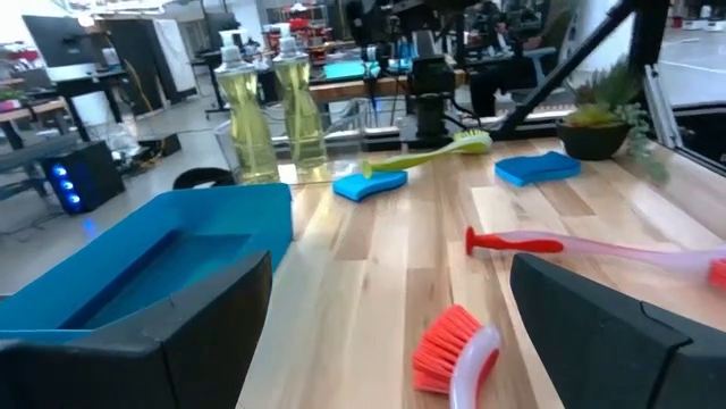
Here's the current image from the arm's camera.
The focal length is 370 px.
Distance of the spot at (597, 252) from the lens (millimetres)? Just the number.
364
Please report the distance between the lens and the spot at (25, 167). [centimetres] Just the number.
332.9
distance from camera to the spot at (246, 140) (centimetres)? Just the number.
62.2
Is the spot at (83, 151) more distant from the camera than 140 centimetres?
yes
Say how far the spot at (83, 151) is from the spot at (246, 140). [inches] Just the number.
137.1
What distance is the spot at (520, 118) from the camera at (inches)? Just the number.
29.1
